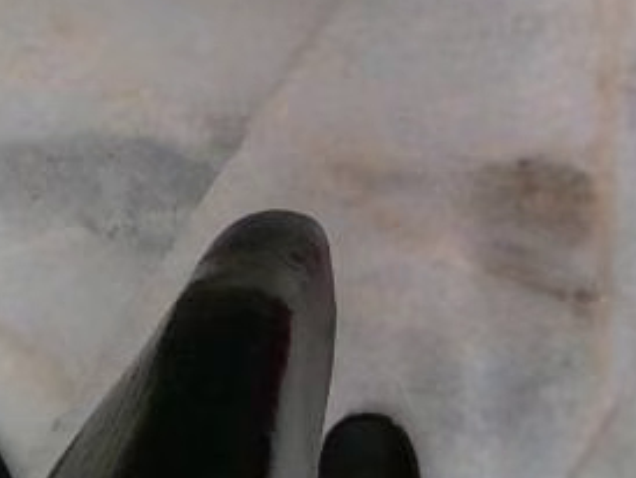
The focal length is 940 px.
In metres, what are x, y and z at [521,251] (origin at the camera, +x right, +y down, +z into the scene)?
(0.144, 0.009, 0.658)

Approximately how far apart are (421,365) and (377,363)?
3.1cm

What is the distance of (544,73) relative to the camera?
2.198 ft

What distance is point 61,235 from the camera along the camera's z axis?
27.43 inches

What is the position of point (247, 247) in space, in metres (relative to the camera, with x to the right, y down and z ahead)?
(-0.006, 0.001, 0.086)

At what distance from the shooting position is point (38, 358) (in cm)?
68.8

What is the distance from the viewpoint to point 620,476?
63.6 centimetres

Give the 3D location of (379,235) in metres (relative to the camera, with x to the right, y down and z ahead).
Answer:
(0.045, -0.002, 0.671)

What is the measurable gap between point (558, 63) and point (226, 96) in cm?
24.4

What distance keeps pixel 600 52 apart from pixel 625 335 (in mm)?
203

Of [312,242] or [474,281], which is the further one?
[474,281]

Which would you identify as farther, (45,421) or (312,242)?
(45,421)

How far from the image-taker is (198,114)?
696 mm

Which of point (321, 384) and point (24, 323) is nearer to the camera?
point (321, 384)

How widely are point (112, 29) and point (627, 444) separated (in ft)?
1.566

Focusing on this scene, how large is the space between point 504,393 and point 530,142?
0.582 ft

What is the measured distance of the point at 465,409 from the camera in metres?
0.652

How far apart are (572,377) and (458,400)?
0.080m

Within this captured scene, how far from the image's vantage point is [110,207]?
27.37 inches

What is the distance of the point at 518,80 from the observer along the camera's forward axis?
26.45 inches

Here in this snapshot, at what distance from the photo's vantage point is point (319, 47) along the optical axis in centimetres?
69.1
